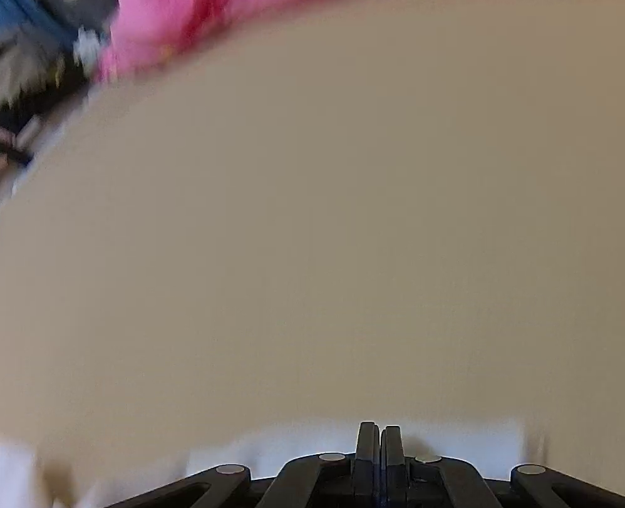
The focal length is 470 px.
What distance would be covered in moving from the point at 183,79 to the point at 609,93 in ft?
2.187

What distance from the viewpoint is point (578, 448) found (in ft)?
0.466

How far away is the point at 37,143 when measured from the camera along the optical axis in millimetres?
1635

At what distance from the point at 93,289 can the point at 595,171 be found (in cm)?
44.6

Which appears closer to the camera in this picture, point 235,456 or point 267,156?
point 235,456

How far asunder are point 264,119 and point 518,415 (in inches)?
14.38

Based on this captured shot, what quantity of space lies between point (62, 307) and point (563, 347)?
495 mm

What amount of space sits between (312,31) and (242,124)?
0.185m

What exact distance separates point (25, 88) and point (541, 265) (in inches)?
85.15

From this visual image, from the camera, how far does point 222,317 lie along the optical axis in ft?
0.976

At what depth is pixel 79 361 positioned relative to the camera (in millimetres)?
386

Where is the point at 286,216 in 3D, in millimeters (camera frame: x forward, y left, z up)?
(323, 18, 26)

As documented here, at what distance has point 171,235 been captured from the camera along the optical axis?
40.7 centimetres

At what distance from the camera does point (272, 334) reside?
26.3 centimetres

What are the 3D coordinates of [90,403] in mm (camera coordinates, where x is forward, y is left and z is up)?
(335, 182, -111)

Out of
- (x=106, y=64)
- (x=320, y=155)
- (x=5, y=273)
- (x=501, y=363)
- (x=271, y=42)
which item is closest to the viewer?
(x=501, y=363)

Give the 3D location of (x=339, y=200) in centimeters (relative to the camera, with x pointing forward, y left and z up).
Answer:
(30.2, -1.7, 3.5)

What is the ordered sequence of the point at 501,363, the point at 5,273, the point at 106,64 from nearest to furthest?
the point at 501,363
the point at 5,273
the point at 106,64

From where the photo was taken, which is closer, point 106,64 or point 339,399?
point 339,399

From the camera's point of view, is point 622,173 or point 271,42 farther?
point 271,42

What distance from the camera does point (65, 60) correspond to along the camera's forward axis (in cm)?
181.7

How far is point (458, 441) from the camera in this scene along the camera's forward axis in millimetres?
171

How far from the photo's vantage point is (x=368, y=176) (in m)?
0.302
